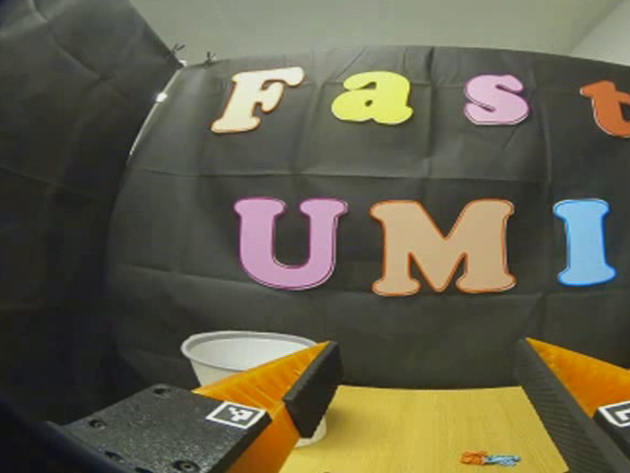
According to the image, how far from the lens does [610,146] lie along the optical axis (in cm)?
46.8

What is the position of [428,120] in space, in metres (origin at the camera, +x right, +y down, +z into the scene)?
(0.203, -0.247, 0.586)

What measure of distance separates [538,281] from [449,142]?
33.6cm

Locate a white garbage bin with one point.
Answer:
(241,351)

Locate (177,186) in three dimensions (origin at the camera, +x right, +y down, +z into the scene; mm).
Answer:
(-322, -116, 740)

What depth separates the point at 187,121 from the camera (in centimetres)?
75.5

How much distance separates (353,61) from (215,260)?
0.549 m

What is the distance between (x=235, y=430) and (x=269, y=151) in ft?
2.158

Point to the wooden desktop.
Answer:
(409, 433)

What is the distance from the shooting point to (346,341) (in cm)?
60.7

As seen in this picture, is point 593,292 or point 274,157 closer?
point 593,292

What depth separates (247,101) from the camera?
71.4cm

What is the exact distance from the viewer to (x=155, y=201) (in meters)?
0.754

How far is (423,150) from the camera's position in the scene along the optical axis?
0.587 meters

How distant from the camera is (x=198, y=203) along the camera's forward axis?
0.718m

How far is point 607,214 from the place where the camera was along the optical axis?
46.9cm

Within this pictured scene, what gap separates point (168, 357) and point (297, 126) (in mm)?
655

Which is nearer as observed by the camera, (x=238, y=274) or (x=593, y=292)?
(x=593, y=292)

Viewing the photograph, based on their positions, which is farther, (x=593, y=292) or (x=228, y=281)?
(x=228, y=281)
